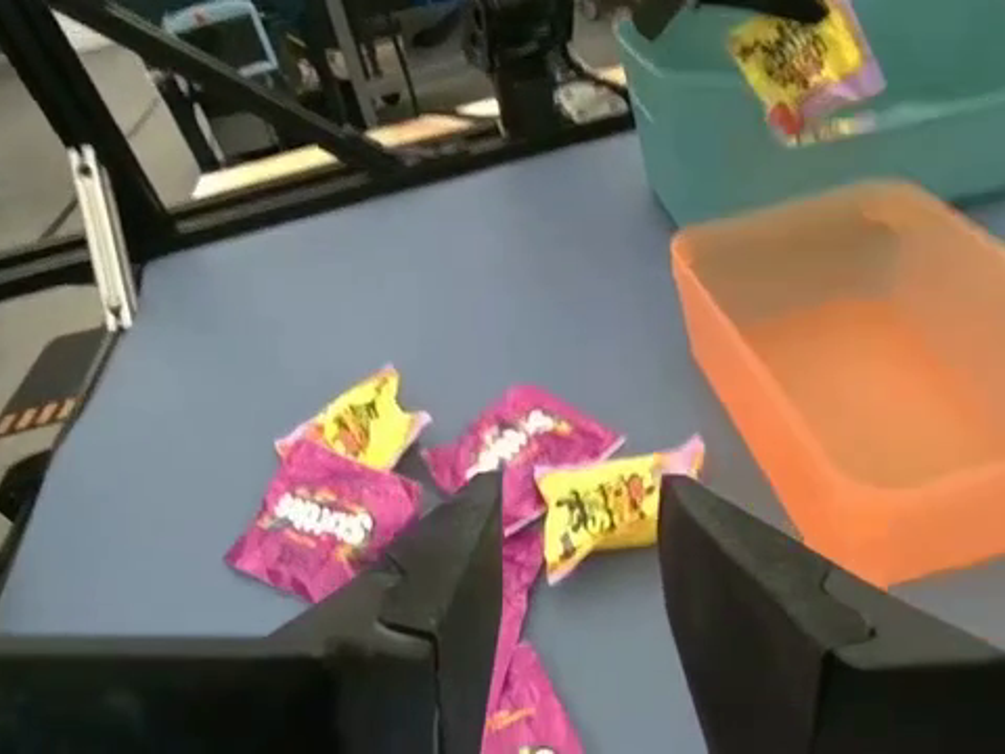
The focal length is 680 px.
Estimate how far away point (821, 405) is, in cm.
32.7
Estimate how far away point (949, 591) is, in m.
0.249
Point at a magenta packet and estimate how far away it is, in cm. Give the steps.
Pixel: (340, 505)
Edges: (287, 592), (362, 466)
Size in the image = √((362 - 287)² + (592 - 466)²) = 147 px
Physical size ≈ 6.6 cm
Distance from the camera = focal length · physical size / size in the image = 680 · 6.6 / 147 = 30.5 cm
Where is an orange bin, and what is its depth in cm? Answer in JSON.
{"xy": [959, 415], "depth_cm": 30.7}
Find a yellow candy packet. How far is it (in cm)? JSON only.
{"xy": [599, 495], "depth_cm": 28.8}
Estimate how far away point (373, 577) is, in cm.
6.9
